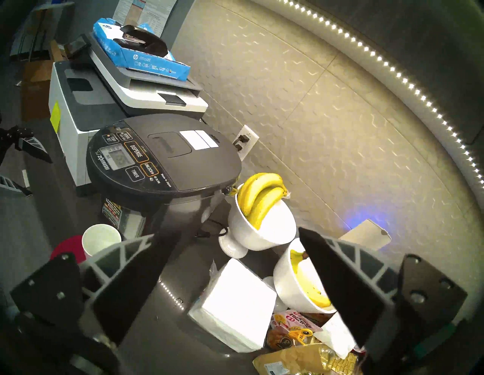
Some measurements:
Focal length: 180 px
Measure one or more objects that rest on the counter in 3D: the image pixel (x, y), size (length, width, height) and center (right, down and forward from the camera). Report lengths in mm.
white napkin stack: [236, 307]; [181, 167, 99]; [-23, 311, 459] mm

